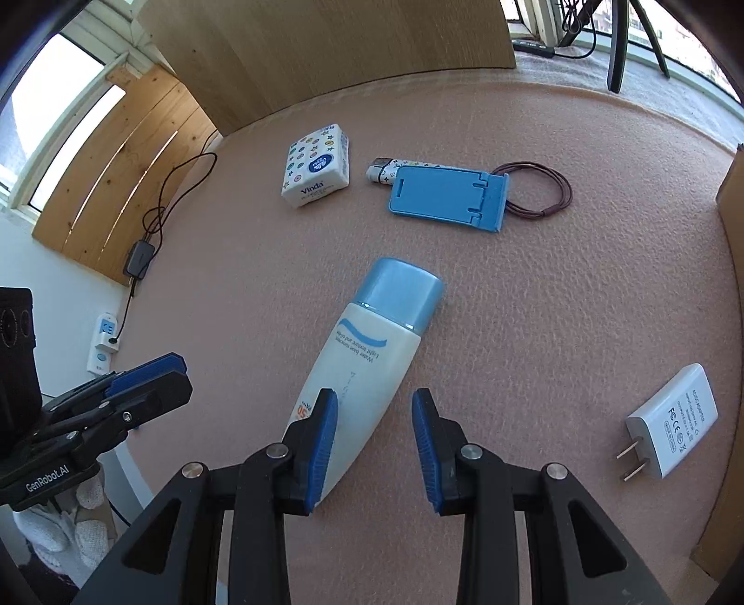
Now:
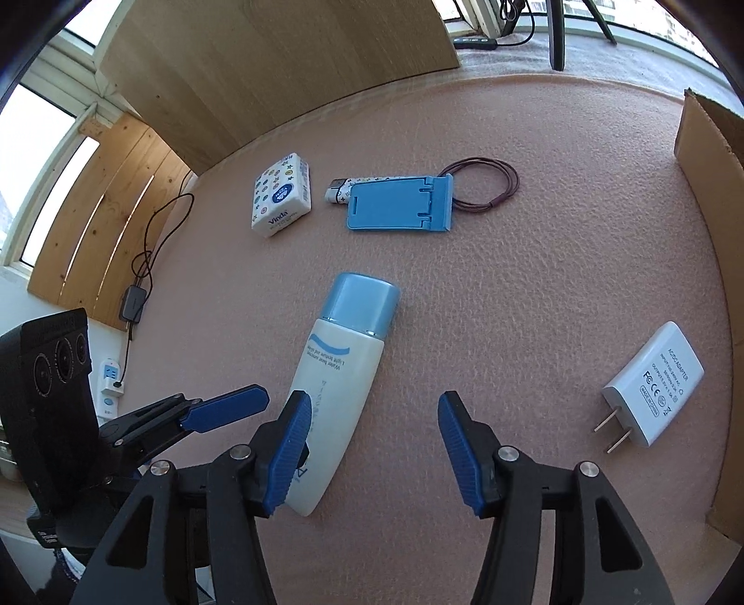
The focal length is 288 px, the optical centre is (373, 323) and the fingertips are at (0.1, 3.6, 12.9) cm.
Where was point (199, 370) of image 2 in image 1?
[205, 337]
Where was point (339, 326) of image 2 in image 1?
[376, 315]
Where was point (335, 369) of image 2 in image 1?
[368, 361]
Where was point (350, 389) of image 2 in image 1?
[379, 384]
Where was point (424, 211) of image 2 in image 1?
[475, 207]
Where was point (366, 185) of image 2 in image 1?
[415, 169]
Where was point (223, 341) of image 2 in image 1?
[234, 310]
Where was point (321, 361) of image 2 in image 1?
[352, 350]
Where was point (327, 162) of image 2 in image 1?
[369, 139]
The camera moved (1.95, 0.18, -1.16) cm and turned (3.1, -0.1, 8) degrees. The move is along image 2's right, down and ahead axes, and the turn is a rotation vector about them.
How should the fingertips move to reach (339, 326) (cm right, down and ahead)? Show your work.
In image 1: (376, 315)
Lens distortion: small
Without the rotation = (376, 315) rotated by (-3.1, 0.1, -8) degrees = (376, 330)
Shift in x = 376 - 339 = 37 px
Pixels from centre = 376 - 373 = 3 px
Depth = (focal length · move right - pixels from centre · move ahead) / shift = (288 · 1.95 - 3 · (-1.16)) / 37 = (561.6 - (-3.48)) / 37 = 565.08 / 37 = 15.3 cm
Right of the camera = (x - centre x) · depth / focal length = (339 - 373) · 15.3 / 288 = -1.8 cm
Down from the camera = (y - centre y) · depth / focal length = (326 - 323) · 15.3 / 288 = 0.2 cm
Offset = (right, down, depth) - fingertips = (-1.8, 0.2, 15.3) - (0.1, 3.6, 12.9) = (-1.9, -3.4, 2.4) cm
If I closed now, would that point be between the fingertips? no
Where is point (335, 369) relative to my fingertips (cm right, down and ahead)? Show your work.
In image 1: (368, 361)
Lens distortion: small
Without the rotation = (368, 361) rotated by (-3.1, 0.1, -8) degrees = (375, 377)
Shift in x = 375 - 335 = 40 px
Pixels from centre = 375 - 373 = 2 px
Depth = (focal length · move right - pixels from centre · move ahead) / shift = (288 · 1.95 - 2 · (-1.16)) / 40 = (561.6 - (-2.32)) / 40 = 563.92 / 40 = 14.1 cm
Right of the camera = (x - centre x) · depth / focal length = (335 - 373) · 14.1 / 288 = -1.9 cm
Down from the camera = (y - centre y) · depth / focal length = (369 - 323) · 14.1 / 288 = 2.3 cm
Offset = (right, down, depth) - fingertips = (-1.9, 2.3, 14.1) - (0.1, 3.6, 12.9) = (-2.0, -1.3, 1.2) cm
If I closed now, would that point be between the fingertips? maybe
